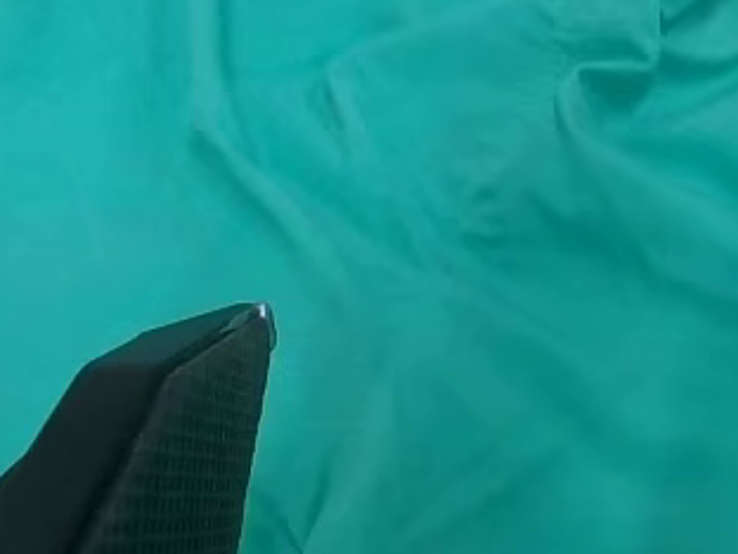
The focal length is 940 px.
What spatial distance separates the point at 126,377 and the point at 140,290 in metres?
0.146

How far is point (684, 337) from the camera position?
7.84 inches

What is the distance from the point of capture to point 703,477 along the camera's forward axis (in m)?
0.182

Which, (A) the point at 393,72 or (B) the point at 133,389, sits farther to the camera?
(A) the point at 393,72

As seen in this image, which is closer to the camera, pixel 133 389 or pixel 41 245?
pixel 133 389

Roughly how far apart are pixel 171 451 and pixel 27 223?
0.178m

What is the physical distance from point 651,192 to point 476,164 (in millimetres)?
43

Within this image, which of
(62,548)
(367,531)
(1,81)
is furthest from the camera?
(1,81)

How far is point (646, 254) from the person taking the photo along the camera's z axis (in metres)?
0.208

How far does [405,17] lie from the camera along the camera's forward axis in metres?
0.262

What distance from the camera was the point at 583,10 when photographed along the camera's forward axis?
237mm

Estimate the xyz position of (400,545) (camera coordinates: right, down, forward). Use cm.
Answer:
(0.7, 5.2, 18.5)

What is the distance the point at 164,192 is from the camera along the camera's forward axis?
0.240 meters

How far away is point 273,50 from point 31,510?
0.209 meters

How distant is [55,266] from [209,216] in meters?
0.038

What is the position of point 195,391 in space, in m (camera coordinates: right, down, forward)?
(-0.015, 0.010, 0.085)

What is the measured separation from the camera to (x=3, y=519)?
6.9 cm

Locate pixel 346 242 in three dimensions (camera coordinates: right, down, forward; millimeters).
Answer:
(-5, -8, 226)

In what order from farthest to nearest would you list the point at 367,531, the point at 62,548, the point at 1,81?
the point at 1,81 → the point at 367,531 → the point at 62,548

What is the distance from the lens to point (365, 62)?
245 mm

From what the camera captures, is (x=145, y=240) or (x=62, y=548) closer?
(x=62, y=548)

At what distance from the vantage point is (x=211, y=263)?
0.222 m

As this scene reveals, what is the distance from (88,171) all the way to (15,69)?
0.040m
